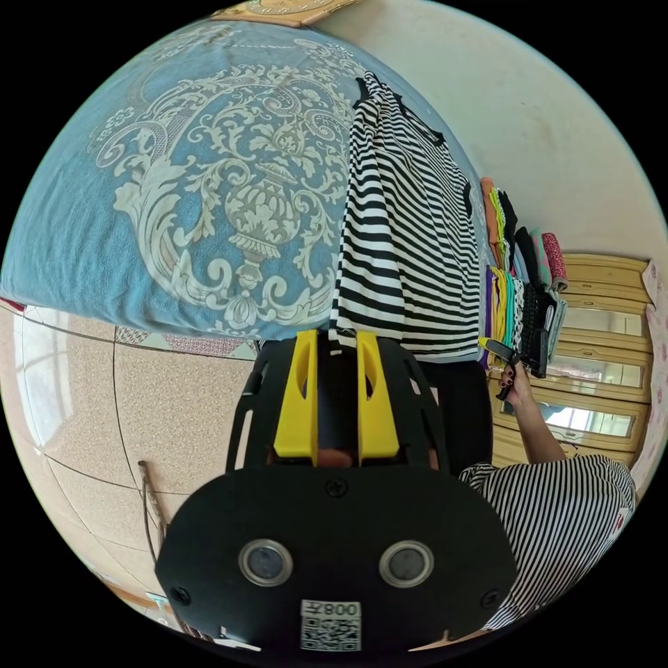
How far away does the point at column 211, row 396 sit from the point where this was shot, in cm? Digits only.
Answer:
60.2
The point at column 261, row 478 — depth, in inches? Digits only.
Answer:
1.9
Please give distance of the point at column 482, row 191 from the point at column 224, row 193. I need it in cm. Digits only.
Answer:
117.5
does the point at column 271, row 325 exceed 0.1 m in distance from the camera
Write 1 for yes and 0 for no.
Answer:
1
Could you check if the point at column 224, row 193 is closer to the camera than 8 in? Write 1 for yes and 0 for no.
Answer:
1
